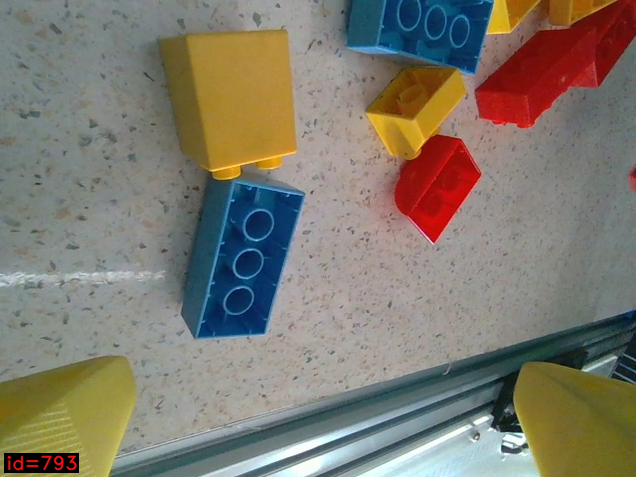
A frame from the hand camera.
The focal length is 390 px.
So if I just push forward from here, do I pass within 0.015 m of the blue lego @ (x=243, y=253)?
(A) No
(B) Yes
A
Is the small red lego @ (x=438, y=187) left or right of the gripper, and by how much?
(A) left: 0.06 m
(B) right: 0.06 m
B
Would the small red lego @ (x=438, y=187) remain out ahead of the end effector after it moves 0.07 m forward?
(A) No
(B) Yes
B
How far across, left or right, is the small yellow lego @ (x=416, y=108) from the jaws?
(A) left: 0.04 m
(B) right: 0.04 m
B
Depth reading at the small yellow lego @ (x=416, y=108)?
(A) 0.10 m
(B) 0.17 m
B
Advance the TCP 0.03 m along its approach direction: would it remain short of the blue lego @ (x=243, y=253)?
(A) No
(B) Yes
B
